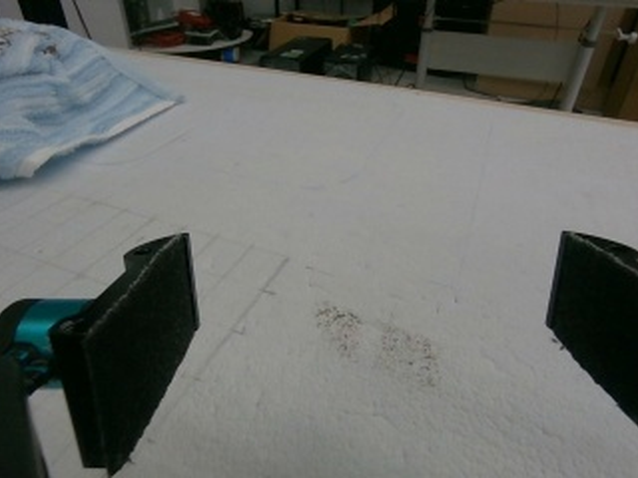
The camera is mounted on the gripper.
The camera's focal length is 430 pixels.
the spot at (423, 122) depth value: 13 in
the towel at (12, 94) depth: 11 in
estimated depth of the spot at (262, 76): 17 in
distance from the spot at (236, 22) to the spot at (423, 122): 111 in
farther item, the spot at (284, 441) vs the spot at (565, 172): The spot at (565, 172)
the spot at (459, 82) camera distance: 99 in
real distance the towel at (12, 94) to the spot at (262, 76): 9 in
